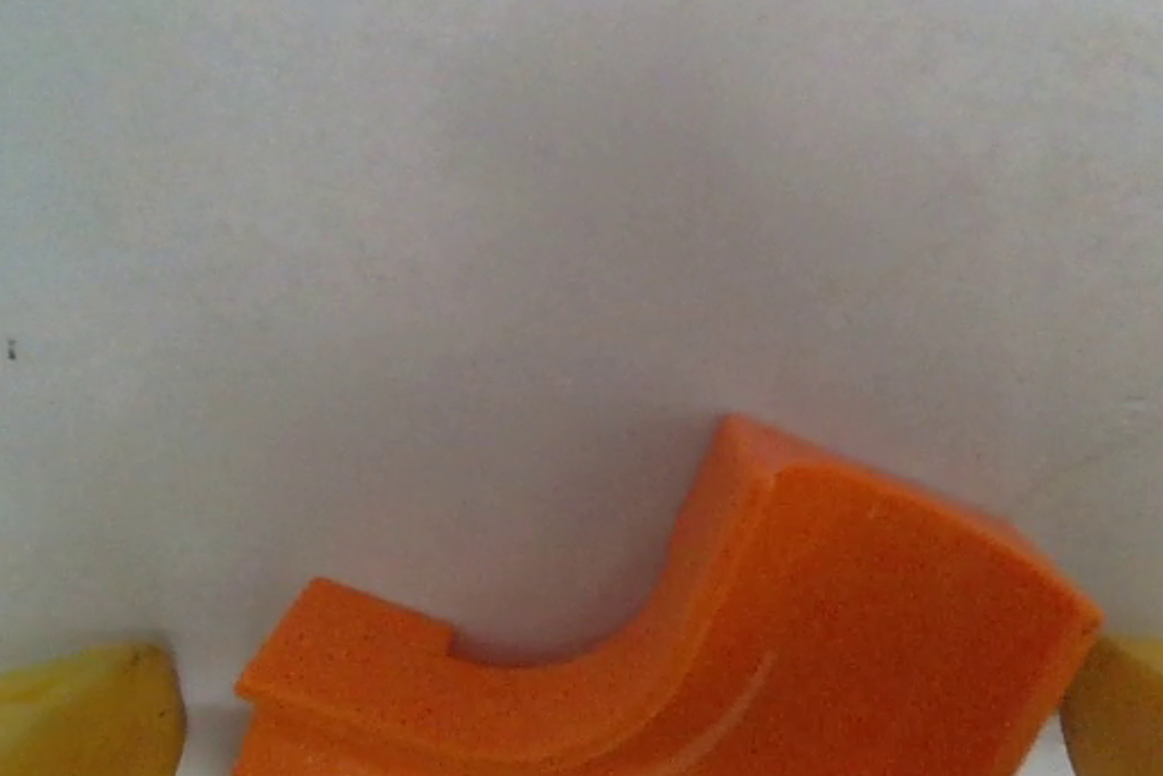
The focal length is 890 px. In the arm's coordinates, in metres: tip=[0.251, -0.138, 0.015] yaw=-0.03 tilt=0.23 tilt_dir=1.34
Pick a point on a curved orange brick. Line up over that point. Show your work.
Curved orange brick: pixel (650, 698)
Spot straight below the gripper: (619, 685)
Gap right in the picture: about 0.002 m
Gap up in the picture: about 0.009 m
Picture right, in the arm's axes = (cos(yaw), sin(yaw)) = (cos(-0.03), sin(-0.03)) = (1.000, -0.030)
Picture up, in the arm's axes = (-sin(yaw), cos(yaw)) = (0.030, 1.000)
Move = gap right * picture right + gap up * picture up = 0.002 * (1.000, -0.030) + 0.009 * (0.030, 1.000) = (0.002, 0.009) m
Goal = tip + move = (0.251, -0.138) + (0.002, 0.009) = (0.253, -0.129) m
Distance to move = sqrt(0.002^2 + 0.009^2) = 0.009 m
Lined up already (within 0.02 m)? 0.009 < 0.02, so yes
